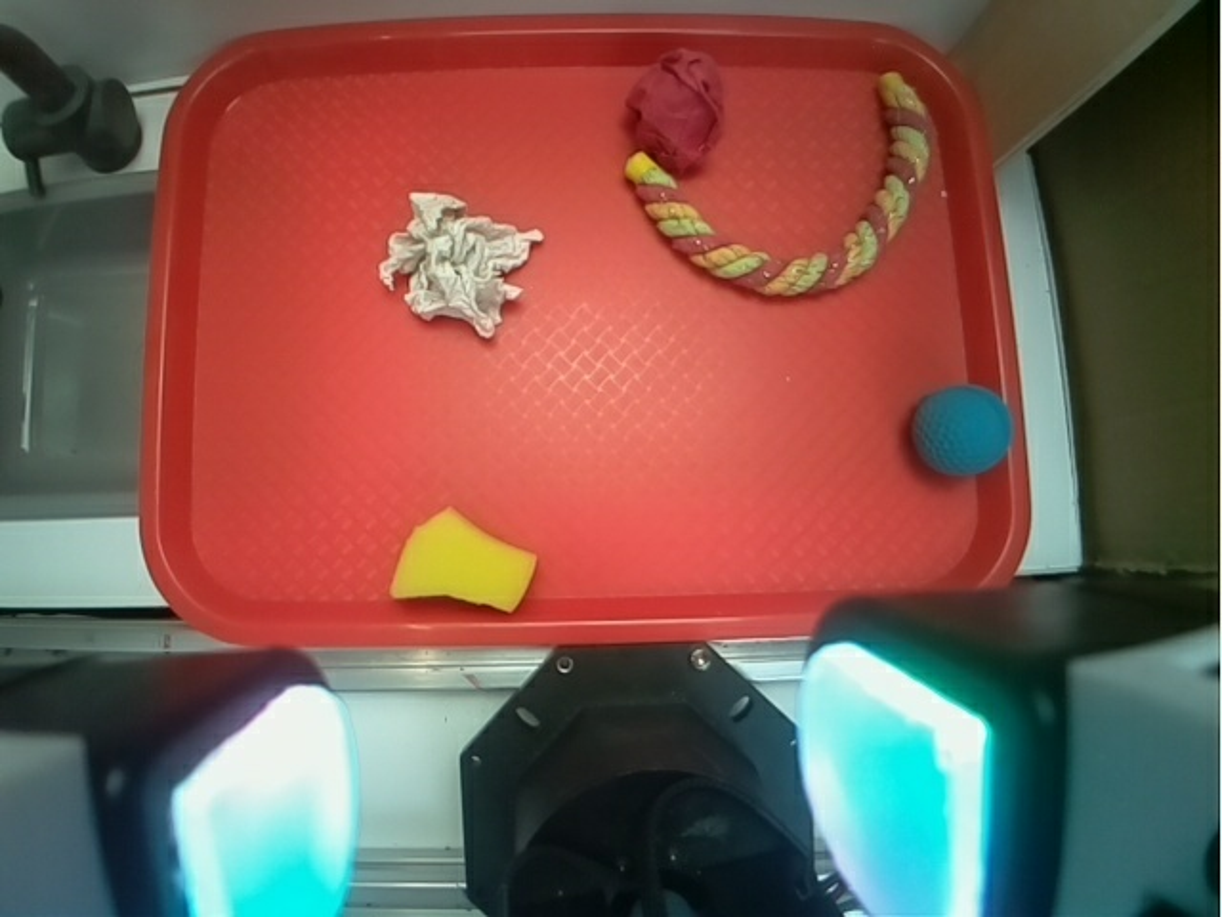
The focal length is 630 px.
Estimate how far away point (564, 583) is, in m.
0.286
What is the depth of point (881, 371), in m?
0.301
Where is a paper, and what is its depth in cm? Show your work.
Location: (455, 260)
Edges: (389, 238), (520, 291)
Size in the image = √((520 − 389)² + (291 − 238)²) = 141 px
True size ≈ 6.8 cm
Distance from the camera = focal length × true size / size in the image = 630 × 6.8 / 141 = 30.4 cm
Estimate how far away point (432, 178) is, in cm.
30.4
